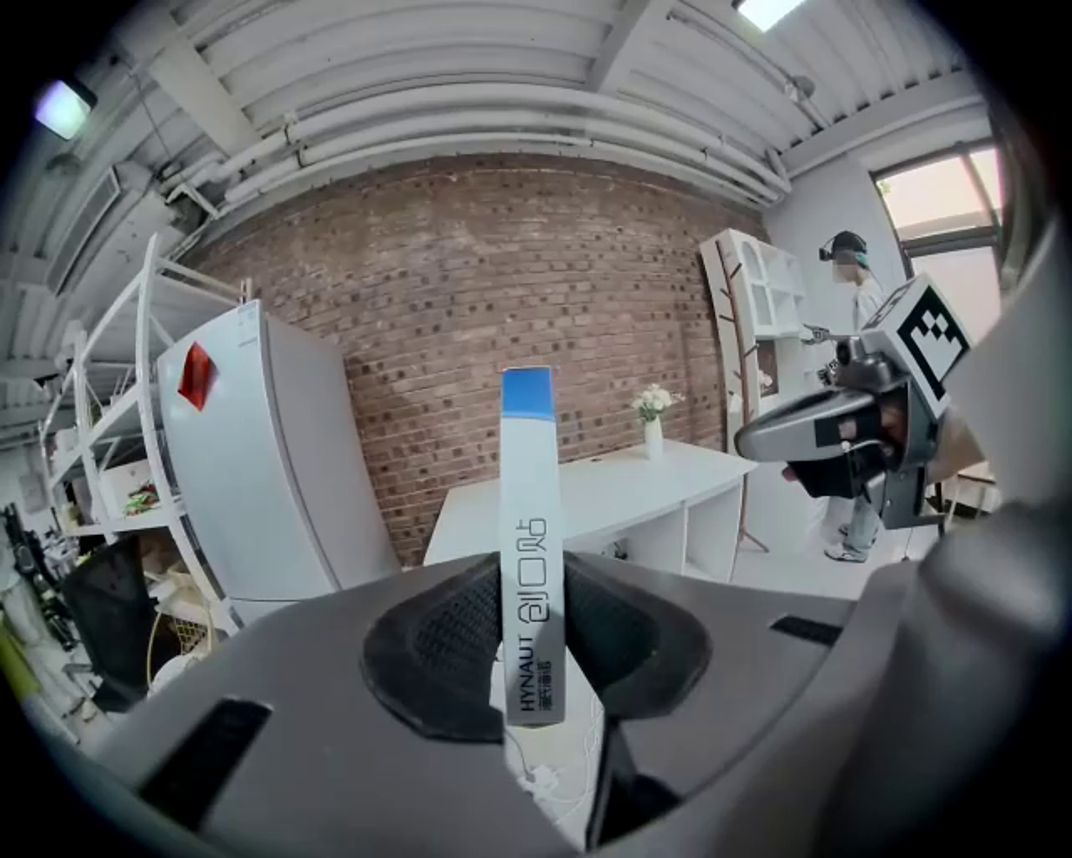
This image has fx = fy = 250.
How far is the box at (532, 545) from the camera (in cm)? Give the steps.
Actual size ~ 2.5 cm
Opposite edges: (499, 547), (563, 545)
Size in the image = sqrt((563 - 499)**2 + (547 - 545)**2) = 64 px
Distance = focal length * actual size / size in the image = 250 * 2.5 / 64 = 9.8 cm
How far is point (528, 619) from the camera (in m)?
0.086
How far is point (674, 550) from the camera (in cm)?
88.9
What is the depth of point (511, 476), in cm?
10.1
